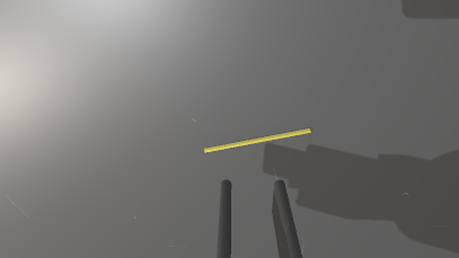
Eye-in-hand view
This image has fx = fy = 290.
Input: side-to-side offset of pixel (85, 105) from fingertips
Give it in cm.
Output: 9.8 centimeters left, approximately.
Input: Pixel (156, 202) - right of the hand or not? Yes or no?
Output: No
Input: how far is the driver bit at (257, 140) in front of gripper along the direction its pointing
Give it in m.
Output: 0.039 meters.
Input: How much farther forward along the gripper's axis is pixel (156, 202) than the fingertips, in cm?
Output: 4.5 centimeters forward.
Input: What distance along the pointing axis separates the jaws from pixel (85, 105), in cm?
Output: Pixel (85, 105): 4.8 centimeters.
